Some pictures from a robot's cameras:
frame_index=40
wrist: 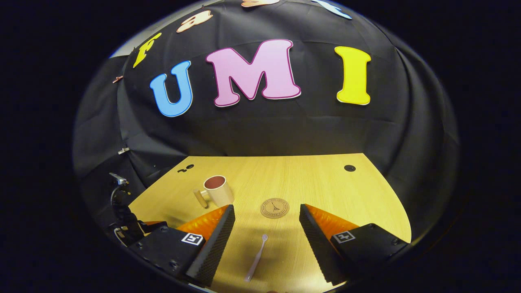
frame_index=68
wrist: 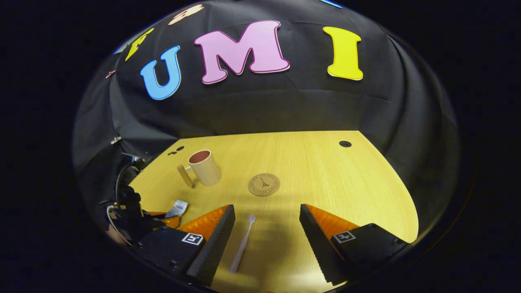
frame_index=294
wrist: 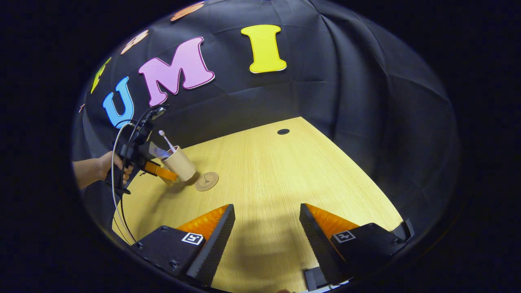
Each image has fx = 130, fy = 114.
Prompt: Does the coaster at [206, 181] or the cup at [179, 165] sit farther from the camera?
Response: the coaster

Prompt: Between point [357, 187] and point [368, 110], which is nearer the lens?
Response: point [357, 187]

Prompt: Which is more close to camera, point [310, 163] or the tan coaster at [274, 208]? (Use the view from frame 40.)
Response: the tan coaster at [274, 208]

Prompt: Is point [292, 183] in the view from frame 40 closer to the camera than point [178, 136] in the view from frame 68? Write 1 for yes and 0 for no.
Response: 1

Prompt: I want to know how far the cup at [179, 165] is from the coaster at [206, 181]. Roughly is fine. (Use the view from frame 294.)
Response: 11 cm

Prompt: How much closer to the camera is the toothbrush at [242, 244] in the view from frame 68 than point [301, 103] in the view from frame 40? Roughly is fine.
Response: 28 cm

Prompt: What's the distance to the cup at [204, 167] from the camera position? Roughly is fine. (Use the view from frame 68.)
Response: 33 cm

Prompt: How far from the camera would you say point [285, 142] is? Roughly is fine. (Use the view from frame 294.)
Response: 48 cm

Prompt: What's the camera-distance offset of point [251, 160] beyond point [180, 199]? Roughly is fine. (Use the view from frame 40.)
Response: 25 cm

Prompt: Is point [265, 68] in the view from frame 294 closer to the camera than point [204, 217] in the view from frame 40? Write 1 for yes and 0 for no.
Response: 0

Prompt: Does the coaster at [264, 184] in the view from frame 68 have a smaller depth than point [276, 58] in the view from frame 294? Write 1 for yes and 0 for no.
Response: 1

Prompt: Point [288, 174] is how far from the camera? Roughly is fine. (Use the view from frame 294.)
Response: 34 cm

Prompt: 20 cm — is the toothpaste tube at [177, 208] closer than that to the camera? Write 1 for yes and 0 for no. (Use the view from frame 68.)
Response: 0

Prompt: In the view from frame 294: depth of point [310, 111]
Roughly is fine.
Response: 62 cm

